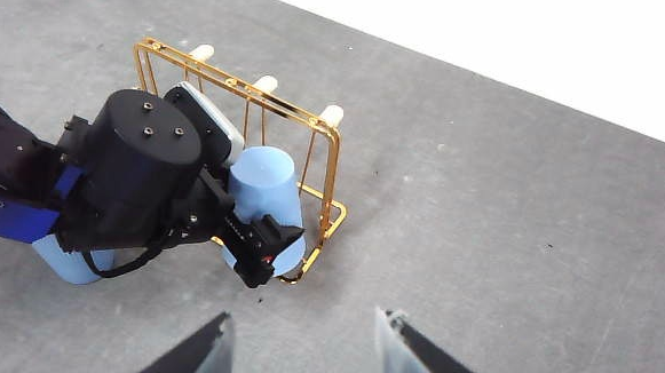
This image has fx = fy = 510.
Prompt: Would you say the rack at (330, 171) is left or right of the gripper? Tell me briefly.
Response: It's right for the rack at (330, 171).

Prompt: Is the gripper currently to the right of the held cup at (267, 187), so that it must move left? True or false?
Response: True.

Prompt: State whether the standing cup at (72, 262) appears left or right of the gripper. Tell me briefly.
Response: Left, judging by the image.

Prompt: How much more must the gripper move forward for its fingers to be level with the standing cup at (72, 262)? Give it in m. Tell me briefly.
Response: Around 0.321 m forward.

Prompt: What's the approach-axis offset to the rack at (330, 171) from the fingertips? Give it in m. Tell me briefly.
Response: That'd be 0.348 m.

Prompt: What advance is still needed to bring the fingertips level with the held cup at (267, 187)? Give it in m. Tell me briefly.
Response: Approx. 0.260 m.

